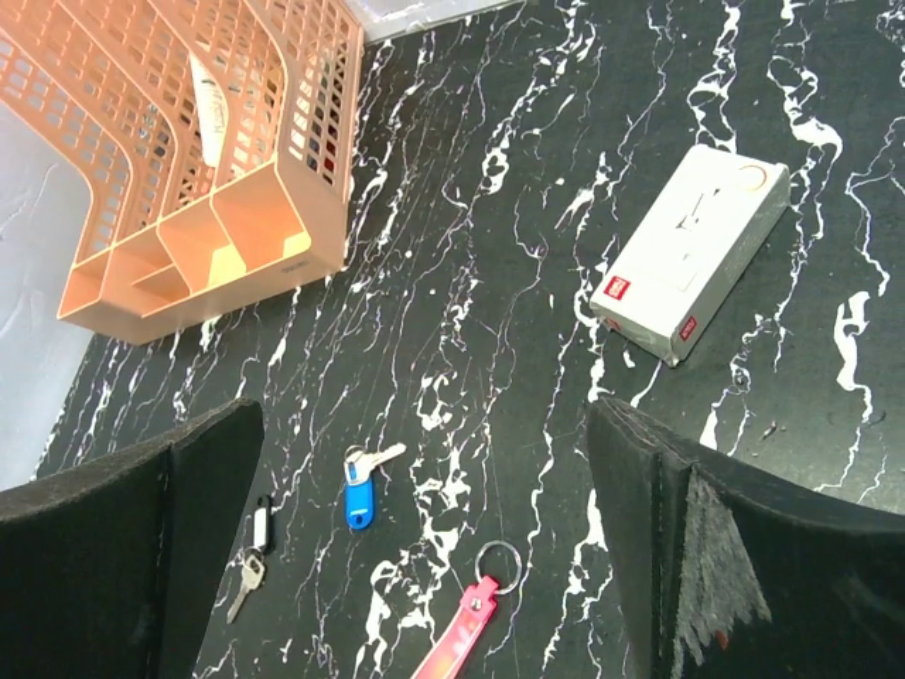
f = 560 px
The blue-headed key at [359, 463] reaches the orange slotted desk organizer at [187, 241] after moving, by the camera's directions, 19.5 centimetres to the left, 19.0 centimetres up and 13.7 centimetres forward.
depth from camera, the small white box at [721, 204] vs the orange slotted desk organizer at [187, 241]: closer
to get centred horizontally in the frame, the small white box at [721, 204] needs to go left.
the on-screen vertical direction for getting the small white box at [721, 204] to the blue-headed key is down
